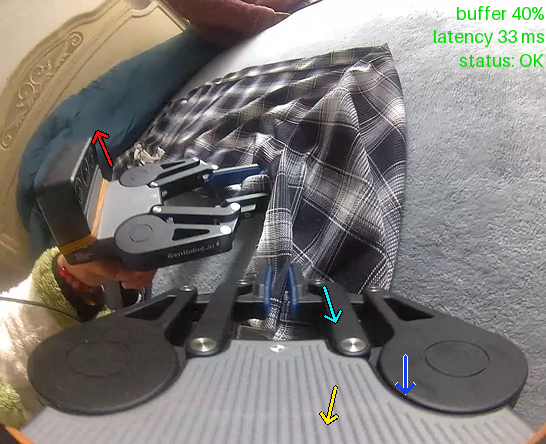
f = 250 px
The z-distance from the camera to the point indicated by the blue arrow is 1.7 in.
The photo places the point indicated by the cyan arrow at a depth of 2.9 in.
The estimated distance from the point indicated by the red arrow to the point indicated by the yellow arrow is 36.4 in.
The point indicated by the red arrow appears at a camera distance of 24.8 in.
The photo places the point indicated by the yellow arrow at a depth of 1.5 in.
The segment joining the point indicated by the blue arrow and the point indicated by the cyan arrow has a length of 1.4 in.
